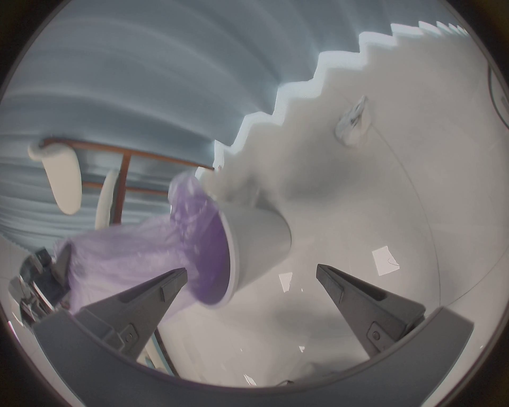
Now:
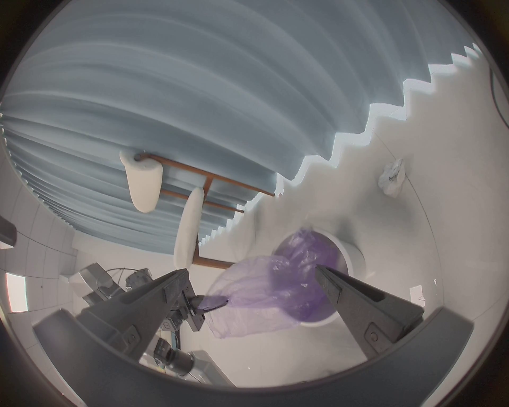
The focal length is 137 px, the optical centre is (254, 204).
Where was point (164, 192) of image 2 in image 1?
[89, 185]
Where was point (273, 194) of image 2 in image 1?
[211, 167]
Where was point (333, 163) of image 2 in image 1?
[278, 120]
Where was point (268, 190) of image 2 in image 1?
[204, 163]
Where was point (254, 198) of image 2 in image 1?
[193, 176]
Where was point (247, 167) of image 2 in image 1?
[174, 137]
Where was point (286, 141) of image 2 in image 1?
[217, 98]
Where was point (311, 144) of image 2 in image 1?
[245, 94]
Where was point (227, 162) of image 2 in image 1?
[147, 133]
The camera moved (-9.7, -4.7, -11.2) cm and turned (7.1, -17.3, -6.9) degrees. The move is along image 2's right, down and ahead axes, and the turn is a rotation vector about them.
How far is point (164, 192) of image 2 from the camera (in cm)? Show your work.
Same point in image 1: (89, 185)
Lens distortion: too large to triangulate
Depth by eye: about 73.8 cm
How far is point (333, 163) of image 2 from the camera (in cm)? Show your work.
Same point in image 1: (278, 120)
Lens distortion: too large to triangulate
Depth by eye: about 53.3 cm
